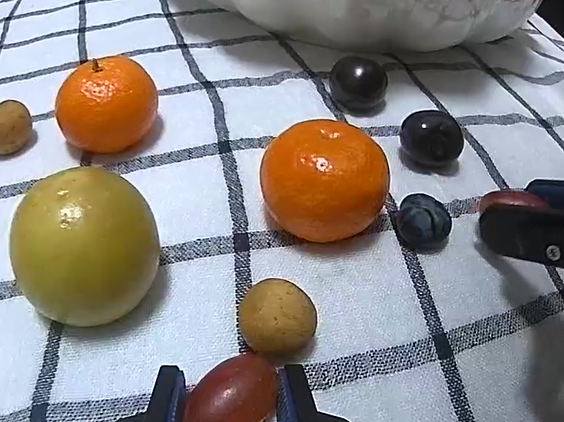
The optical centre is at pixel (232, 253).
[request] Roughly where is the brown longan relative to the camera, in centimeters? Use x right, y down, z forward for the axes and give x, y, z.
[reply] (1.3, 1.5, 12.5)
